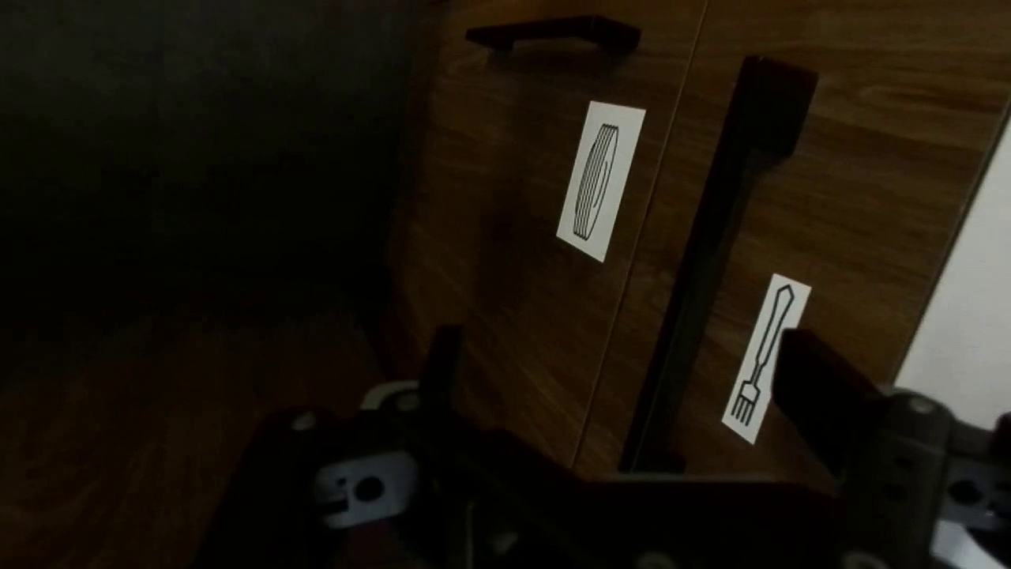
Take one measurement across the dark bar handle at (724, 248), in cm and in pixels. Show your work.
True size ≈ 19.0 cm
Endpoints: (661, 456), (782, 63)
Size in pixels = sqrt((782 - 661)^2 + (456 - 63)^2) = 411 px
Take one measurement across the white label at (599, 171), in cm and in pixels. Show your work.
True size ≈ 9.3 cm
Endpoints: (578, 248), (618, 105)
Size in pixels = sqrt((618 - 578)^2 + (248 - 105)^2) = 148 px
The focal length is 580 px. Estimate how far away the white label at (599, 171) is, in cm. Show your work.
Distance = focal length * true size / size in pixels = 580 * 9.3 / 148 = 36.4 cm
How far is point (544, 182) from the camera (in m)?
0.437
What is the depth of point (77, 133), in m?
0.738
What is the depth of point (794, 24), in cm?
25.1
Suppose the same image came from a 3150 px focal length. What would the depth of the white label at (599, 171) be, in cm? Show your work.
Distance = focal length * true size / size in pixels = 3150 * 9.3 / 148 = 197.9 cm
